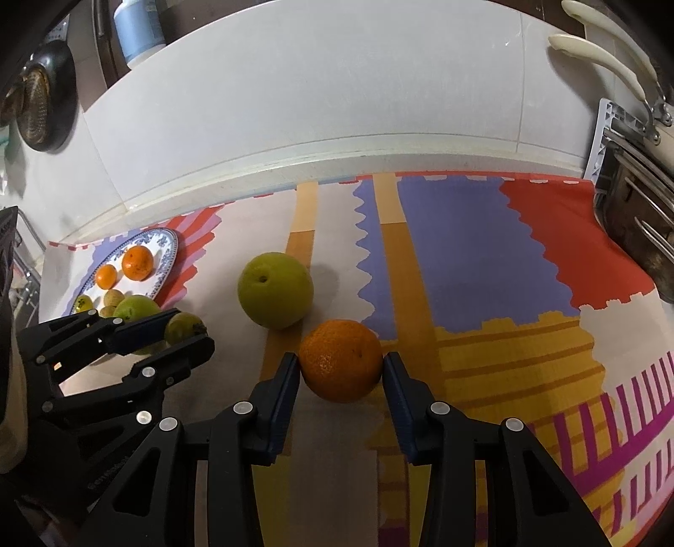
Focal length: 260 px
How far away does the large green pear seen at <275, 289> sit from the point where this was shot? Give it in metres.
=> 0.146
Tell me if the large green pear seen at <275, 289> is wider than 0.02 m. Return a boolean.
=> True
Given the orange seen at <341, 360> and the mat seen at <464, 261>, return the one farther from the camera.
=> mat
